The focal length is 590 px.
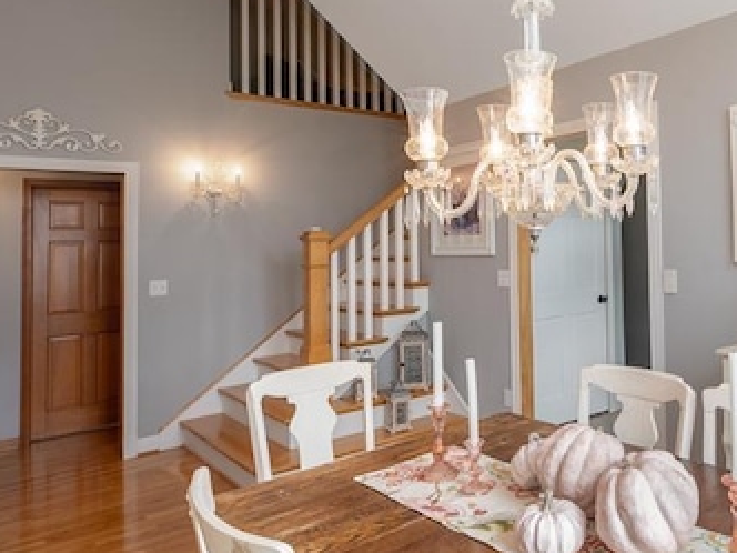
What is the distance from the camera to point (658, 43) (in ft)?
8.92

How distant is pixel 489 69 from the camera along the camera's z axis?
368 cm

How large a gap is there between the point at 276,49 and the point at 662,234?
355cm

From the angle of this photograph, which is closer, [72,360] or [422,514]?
[422,514]

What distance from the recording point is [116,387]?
538 cm

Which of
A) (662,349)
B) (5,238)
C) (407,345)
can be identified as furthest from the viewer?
(5,238)

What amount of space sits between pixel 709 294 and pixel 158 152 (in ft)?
12.6

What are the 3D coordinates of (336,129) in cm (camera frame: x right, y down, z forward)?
(-23, -128, 520)

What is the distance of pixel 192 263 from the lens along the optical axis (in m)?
4.75

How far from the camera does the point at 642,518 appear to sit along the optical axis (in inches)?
41.0

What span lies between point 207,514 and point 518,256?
3.03 metres

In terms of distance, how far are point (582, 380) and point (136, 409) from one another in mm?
3505

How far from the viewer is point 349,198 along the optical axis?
529 cm

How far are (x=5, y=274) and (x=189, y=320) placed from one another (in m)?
1.43

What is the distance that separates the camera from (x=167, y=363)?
4691 millimetres

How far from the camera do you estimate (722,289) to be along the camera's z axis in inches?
98.9

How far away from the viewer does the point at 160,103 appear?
459 cm

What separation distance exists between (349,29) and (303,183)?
1.36 metres

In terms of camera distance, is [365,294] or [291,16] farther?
[291,16]

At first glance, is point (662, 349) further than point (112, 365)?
No

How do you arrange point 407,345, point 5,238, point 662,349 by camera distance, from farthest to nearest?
1. point 5,238
2. point 407,345
3. point 662,349

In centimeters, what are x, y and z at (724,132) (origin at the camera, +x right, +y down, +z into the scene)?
(167, -68, 244)

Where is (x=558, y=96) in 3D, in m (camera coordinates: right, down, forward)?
(1.15, -1.09, 3.32)
